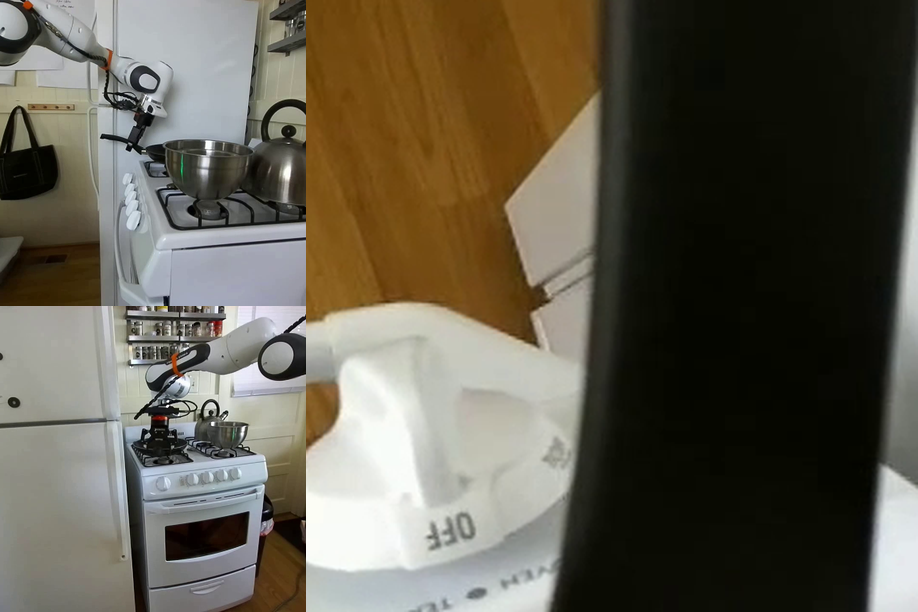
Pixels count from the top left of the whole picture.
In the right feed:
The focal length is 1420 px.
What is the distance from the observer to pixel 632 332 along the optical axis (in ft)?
0.461

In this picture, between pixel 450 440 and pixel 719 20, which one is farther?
pixel 450 440

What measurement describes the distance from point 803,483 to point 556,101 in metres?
1.110

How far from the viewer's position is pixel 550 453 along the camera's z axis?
277 mm

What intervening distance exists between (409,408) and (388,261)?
3.083 ft

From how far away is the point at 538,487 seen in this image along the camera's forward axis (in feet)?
0.884

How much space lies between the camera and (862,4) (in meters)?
0.137

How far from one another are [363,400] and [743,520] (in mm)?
141

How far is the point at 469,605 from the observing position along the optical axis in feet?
0.847

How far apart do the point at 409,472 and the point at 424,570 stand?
2.1cm

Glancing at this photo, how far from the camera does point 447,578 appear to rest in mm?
263

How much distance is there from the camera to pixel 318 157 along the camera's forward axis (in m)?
1.185

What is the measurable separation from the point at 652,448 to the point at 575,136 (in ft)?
2.396

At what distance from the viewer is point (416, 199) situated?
3.941 feet

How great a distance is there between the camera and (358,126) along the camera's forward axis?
119.6 centimetres

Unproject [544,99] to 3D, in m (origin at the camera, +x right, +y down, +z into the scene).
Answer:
(-0.061, -0.178, 1.236)

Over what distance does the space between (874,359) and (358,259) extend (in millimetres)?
1067

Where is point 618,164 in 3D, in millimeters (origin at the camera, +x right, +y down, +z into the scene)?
(0, -13, 137)

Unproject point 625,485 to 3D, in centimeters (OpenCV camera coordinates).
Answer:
(0.1, 1.8, 14.5)
